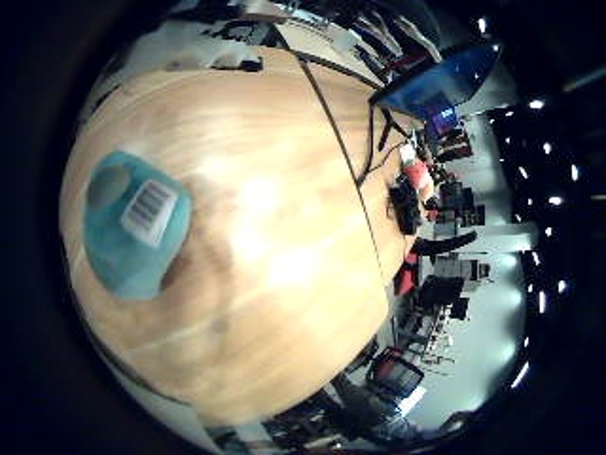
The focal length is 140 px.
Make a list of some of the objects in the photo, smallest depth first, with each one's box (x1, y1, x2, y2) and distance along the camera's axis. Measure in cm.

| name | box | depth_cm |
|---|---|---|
| black electronic device | [388, 174, 422, 235] | 40.9 |
| red and white object | [398, 144, 434, 203] | 46.8 |

